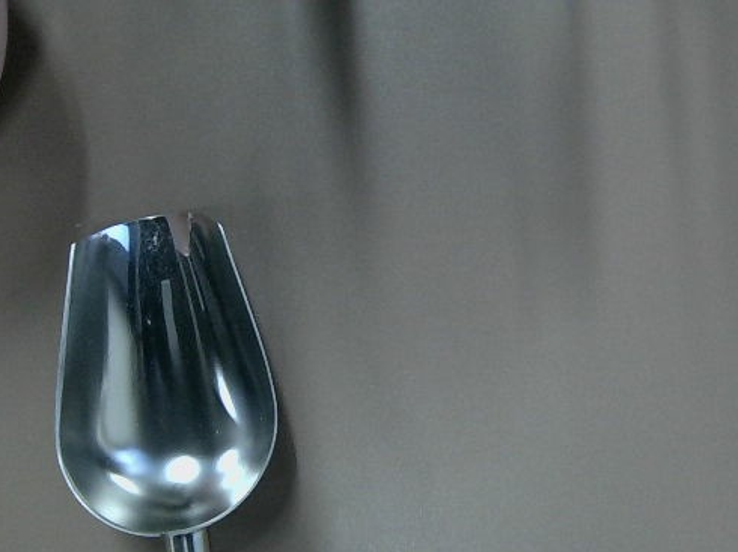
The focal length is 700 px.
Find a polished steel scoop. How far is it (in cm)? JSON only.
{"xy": [167, 402], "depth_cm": 31.7}
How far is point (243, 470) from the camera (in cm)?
31.0
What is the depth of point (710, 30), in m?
0.337
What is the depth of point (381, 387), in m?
0.346
